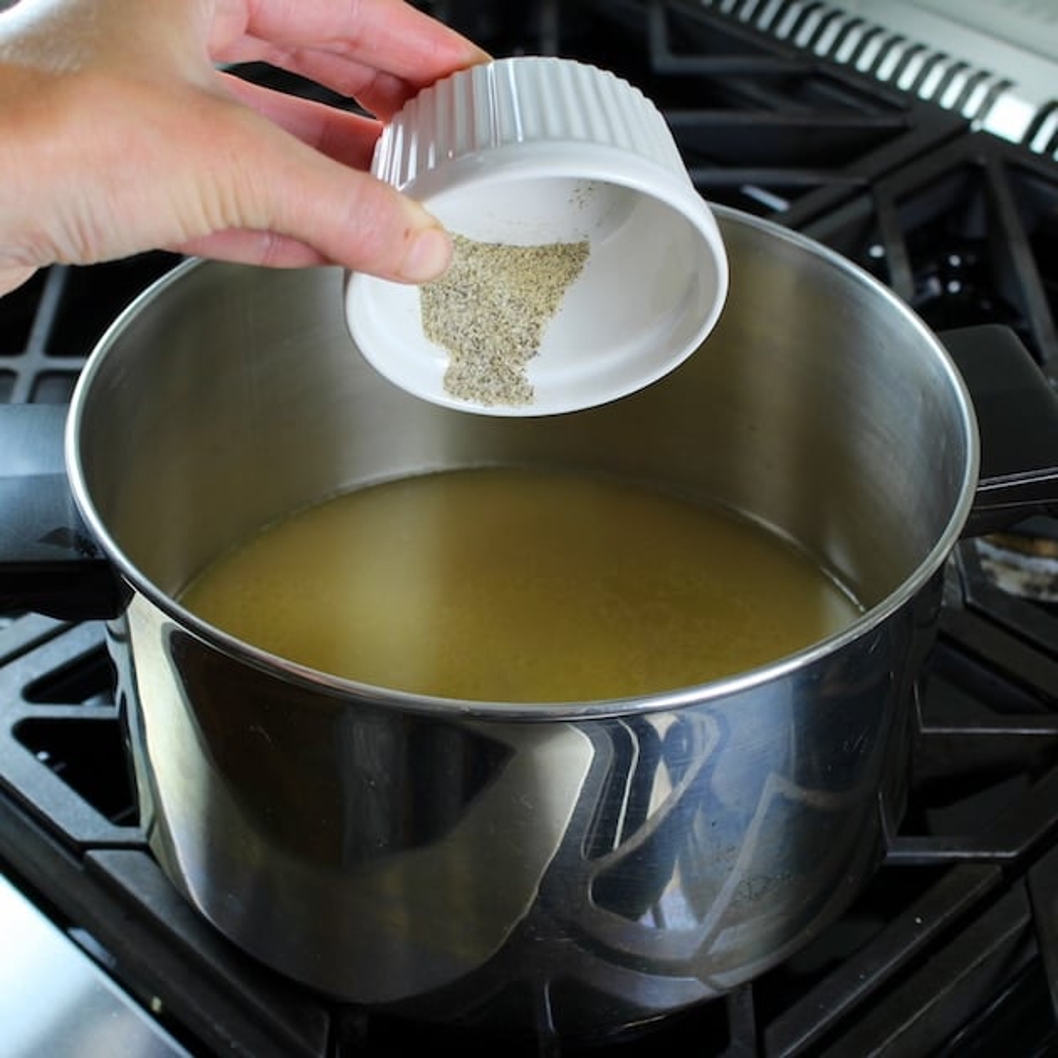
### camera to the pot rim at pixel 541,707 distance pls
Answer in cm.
59.5

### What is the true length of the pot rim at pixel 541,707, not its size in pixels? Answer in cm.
23.5

